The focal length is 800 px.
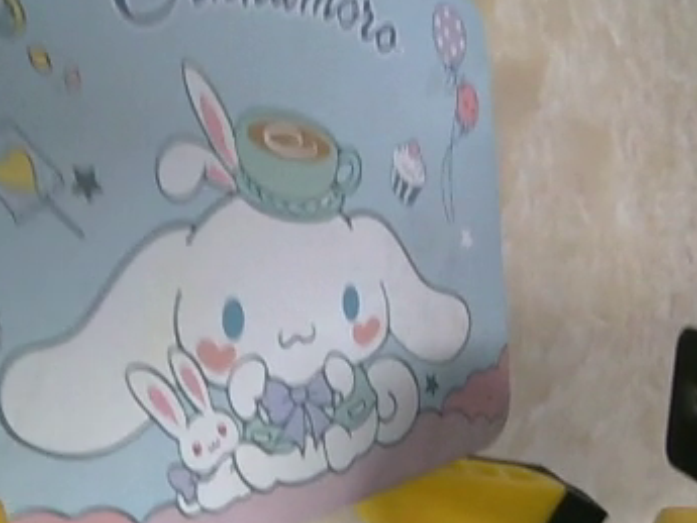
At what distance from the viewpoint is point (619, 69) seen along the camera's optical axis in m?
0.484

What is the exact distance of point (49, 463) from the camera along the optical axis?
0.128 m

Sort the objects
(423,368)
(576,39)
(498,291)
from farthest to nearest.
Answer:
(576,39) > (498,291) > (423,368)

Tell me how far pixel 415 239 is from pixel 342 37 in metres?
0.053

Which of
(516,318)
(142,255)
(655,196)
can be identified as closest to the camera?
(142,255)

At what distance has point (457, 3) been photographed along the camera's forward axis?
0.728 feet

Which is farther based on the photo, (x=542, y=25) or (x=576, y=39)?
(x=576, y=39)

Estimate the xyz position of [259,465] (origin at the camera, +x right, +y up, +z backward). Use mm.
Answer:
(-18, -41, -161)

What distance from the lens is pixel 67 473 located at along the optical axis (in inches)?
5.13

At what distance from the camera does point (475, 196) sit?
0.732 feet

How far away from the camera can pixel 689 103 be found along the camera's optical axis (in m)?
0.570

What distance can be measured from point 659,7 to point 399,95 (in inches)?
16.24

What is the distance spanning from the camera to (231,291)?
0.157m

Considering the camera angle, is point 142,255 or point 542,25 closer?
point 142,255

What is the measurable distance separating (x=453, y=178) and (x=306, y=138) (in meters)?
0.056

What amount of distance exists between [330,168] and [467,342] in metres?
0.068

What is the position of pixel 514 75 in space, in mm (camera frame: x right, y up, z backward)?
(81, 91, -390)

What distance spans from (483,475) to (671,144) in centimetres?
37.5

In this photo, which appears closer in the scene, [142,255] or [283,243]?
[142,255]

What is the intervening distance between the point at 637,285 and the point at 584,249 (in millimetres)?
70

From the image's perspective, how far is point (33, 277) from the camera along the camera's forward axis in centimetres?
12.7

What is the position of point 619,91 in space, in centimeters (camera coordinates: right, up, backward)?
(16.3, 10.2, -48.2)

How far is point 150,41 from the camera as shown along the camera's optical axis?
0.145 meters
